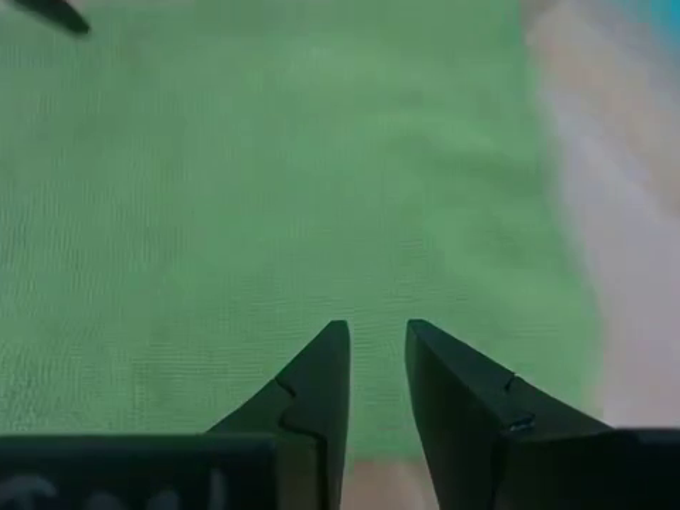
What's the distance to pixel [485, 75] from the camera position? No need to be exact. about 20 cm
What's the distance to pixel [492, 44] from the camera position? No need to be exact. about 20 cm
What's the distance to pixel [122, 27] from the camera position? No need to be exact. about 21 cm
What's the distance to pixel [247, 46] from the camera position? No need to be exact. about 21 cm
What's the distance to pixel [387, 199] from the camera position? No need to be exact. about 18 cm
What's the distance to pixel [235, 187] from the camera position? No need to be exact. about 18 cm
